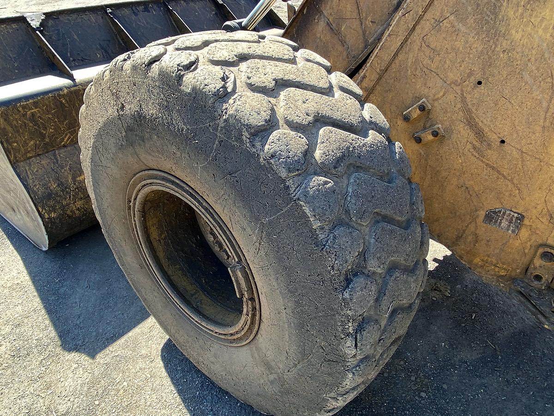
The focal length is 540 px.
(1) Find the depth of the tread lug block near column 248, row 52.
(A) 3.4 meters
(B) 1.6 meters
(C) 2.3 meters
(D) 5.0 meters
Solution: B
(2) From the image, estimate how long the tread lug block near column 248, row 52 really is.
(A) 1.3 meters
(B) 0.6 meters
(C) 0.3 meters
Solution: C
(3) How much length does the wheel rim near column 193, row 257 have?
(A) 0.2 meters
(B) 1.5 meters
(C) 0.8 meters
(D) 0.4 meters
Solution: C
